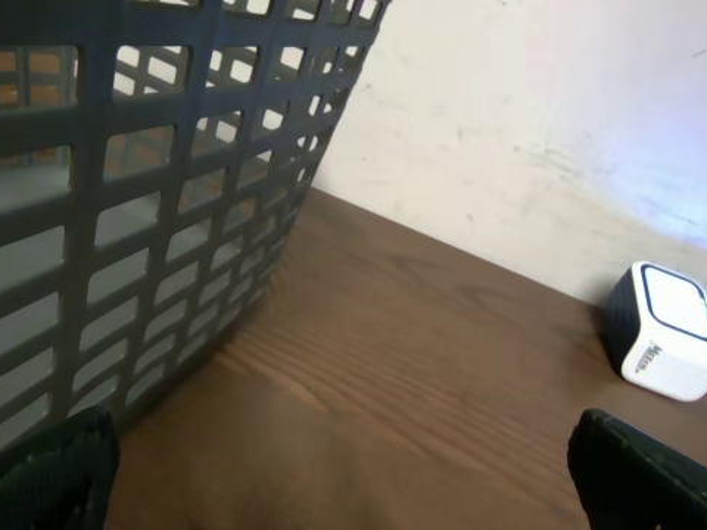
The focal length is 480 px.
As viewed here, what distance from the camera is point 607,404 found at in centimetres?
44.1

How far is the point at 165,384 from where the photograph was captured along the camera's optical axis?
0.860 feet

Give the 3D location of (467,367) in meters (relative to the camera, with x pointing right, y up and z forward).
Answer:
(0.099, -0.089, 0.417)

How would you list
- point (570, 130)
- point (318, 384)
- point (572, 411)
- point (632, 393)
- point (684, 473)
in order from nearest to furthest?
1. point (684, 473)
2. point (318, 384)
3. point (572, 411)
4. point (632, 393)
5. point (570, 130)

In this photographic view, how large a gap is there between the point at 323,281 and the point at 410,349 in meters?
0.10

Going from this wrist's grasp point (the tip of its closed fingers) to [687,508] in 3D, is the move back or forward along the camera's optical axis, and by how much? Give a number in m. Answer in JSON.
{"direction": "back", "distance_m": 0.031}

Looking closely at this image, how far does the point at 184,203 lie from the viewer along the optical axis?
0.614 ft

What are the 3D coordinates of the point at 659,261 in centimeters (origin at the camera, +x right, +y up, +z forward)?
(35.9, 0.4, 56.8)

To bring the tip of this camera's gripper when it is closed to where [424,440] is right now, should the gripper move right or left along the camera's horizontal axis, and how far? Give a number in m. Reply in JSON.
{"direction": "right", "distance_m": 0.053}

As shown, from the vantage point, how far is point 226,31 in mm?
138

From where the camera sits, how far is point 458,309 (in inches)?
19.39

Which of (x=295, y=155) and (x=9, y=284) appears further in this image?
(x=295, y=155)

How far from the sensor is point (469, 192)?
58.9 centimetres

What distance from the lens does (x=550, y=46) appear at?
1.640 ft

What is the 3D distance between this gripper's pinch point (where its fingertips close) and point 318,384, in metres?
0.25

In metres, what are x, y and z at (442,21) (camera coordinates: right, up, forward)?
(0.095, 0.262, 0.514)

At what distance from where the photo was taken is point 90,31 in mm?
98

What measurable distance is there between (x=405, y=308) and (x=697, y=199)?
1.152 ft

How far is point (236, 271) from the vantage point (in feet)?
0.85

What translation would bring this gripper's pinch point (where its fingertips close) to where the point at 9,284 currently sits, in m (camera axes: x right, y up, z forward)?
(-0.082, 0.029, 0.021)

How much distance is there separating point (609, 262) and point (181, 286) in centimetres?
53.5

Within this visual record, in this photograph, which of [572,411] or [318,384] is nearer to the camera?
[318,384]

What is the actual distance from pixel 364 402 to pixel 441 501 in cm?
8.1

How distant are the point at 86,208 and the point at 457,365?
346 mm

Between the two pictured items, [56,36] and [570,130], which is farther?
[570,130]

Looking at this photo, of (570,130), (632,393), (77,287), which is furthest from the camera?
(570,130)

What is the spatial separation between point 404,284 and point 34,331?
39.0cm
